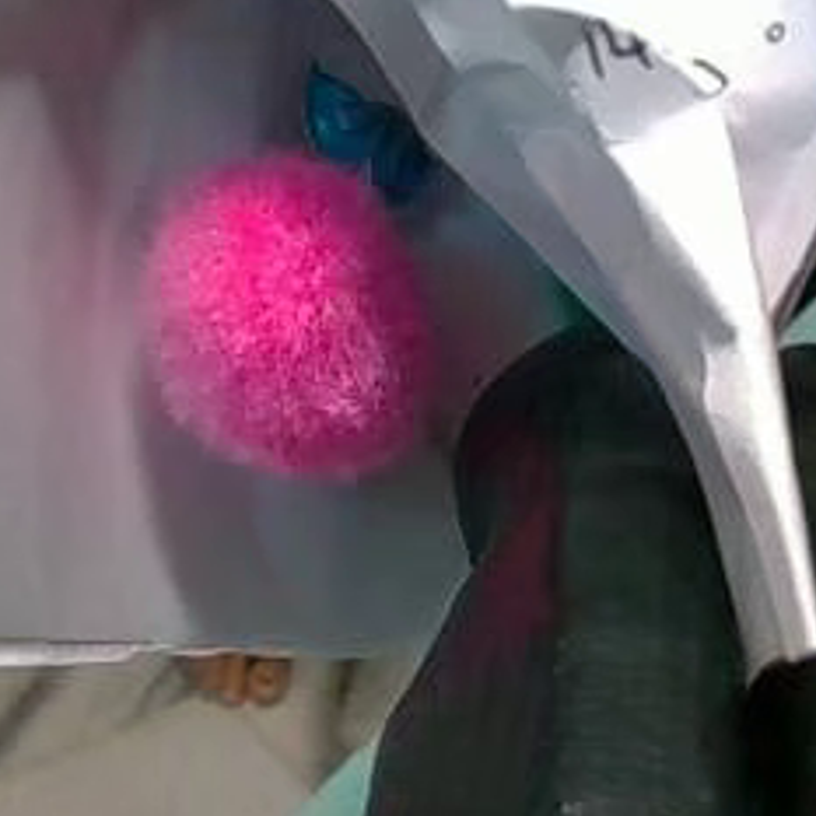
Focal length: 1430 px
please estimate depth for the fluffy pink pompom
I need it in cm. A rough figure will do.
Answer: 10 cm or so.
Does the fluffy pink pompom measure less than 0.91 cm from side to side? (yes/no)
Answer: no
